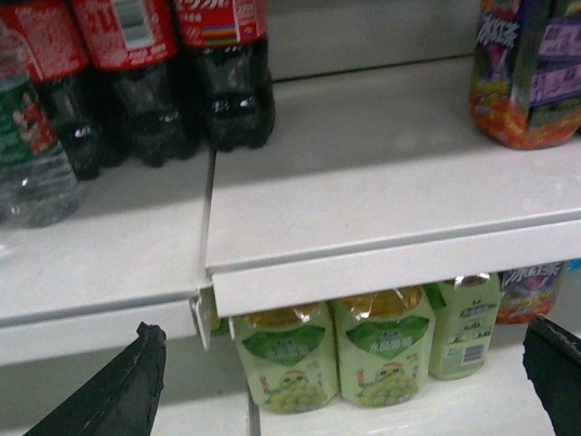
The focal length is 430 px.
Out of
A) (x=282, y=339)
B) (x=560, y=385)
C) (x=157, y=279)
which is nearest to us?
(x=560, y=385)

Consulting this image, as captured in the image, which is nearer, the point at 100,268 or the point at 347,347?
the point at 100,268

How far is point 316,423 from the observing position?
460 mm

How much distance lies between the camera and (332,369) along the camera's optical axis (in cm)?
43.9

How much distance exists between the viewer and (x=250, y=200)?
0.36m

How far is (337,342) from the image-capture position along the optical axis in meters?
0.42

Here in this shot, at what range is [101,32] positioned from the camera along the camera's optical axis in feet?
1.18

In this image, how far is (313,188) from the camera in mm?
362

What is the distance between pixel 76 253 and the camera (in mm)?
340

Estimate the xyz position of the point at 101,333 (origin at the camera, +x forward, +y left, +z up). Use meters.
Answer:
(0.295, 0.128, -0.079)

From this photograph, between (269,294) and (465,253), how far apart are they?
138 millimetres

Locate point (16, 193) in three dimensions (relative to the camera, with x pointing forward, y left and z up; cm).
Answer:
(35.3, 21.8, 2.0)

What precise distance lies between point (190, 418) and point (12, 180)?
1.026 ft

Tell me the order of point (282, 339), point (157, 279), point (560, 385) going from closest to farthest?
point (560, 385) < point (157, 279) < point (282, 339)

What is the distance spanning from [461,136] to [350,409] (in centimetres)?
31.0

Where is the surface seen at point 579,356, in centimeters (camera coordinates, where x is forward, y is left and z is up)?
(8.0, -5.5, -2.6)

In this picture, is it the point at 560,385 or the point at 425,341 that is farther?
the point at 425,341

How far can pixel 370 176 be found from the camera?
368 millimetres

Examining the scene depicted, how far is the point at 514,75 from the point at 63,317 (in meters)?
0.39

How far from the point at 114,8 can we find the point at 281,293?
25.9 cm

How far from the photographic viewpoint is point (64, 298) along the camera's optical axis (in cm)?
29.9

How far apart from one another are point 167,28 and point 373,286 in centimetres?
27.7

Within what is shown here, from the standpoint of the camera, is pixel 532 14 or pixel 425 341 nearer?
pixel 532 14
